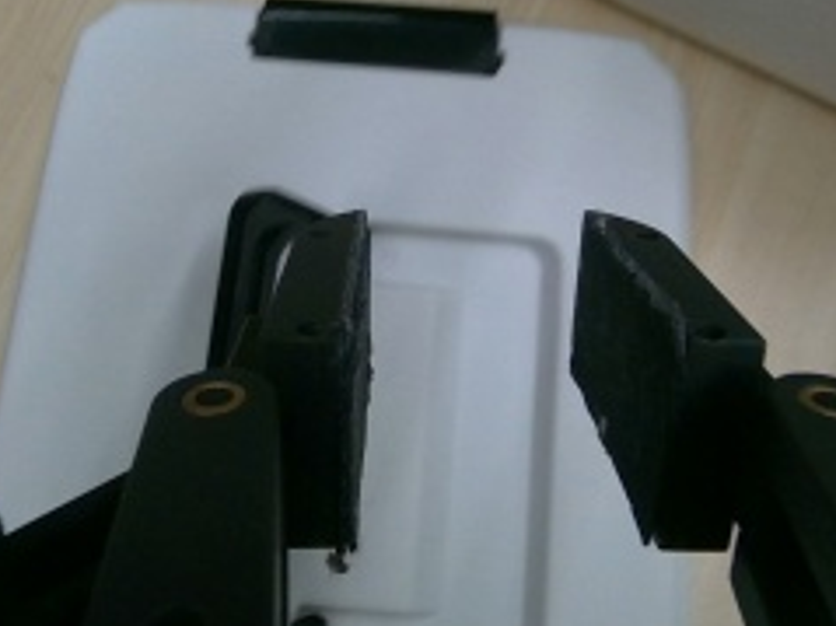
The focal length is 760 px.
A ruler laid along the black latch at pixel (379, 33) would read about 2.7 inches.
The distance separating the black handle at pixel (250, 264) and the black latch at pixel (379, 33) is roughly 3.0 inches.
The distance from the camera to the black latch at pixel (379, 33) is 8.4 inches.
